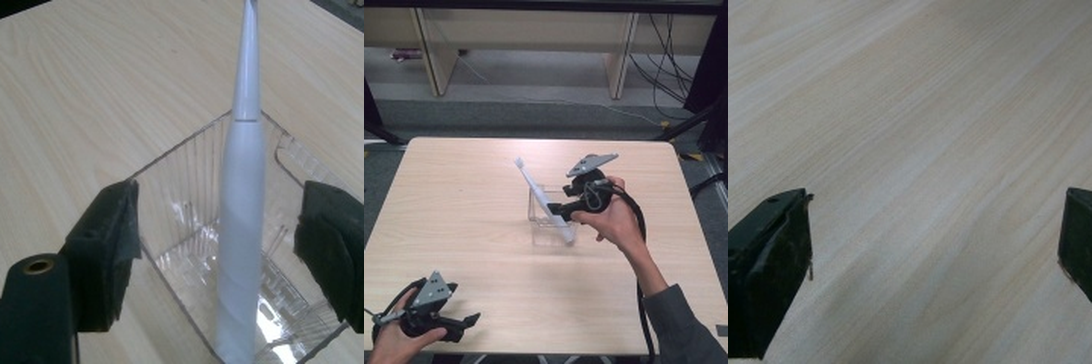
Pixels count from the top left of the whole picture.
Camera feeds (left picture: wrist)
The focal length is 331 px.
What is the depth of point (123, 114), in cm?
33.3
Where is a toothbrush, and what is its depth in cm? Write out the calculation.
Position in the image: (240, 228)
Endpoints: (221, 180), (264, 183)
Apparent size = sqrt((264 - 221)**2 + (183 - 180)**2) = 43 px
Physical size ~ 2.1 cm
Distance = focal length * physical size / apparent size = 331 * 2.1 / 43 = 16.2 cm
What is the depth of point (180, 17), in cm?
41.9
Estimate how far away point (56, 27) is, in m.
0.415
